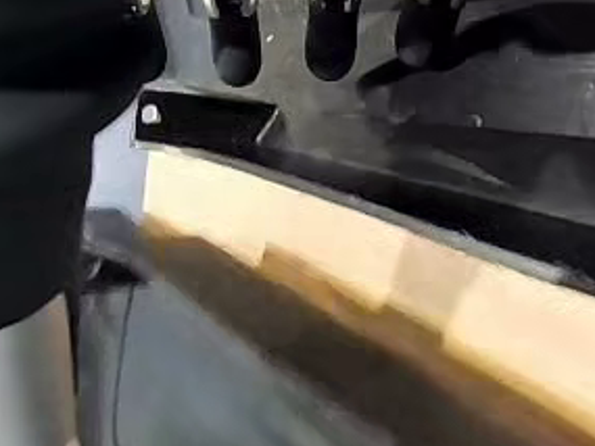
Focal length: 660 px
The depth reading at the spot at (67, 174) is 0.061m.
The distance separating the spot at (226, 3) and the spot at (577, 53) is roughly 0.075m.
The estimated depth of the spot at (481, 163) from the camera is 0.143m.
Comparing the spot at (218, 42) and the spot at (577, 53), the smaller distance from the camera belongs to the spot at (577, 53).
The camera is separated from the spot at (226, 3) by 0.145m.
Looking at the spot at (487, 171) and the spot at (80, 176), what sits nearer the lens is the spot at (80, 176).
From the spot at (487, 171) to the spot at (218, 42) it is 0.069m.
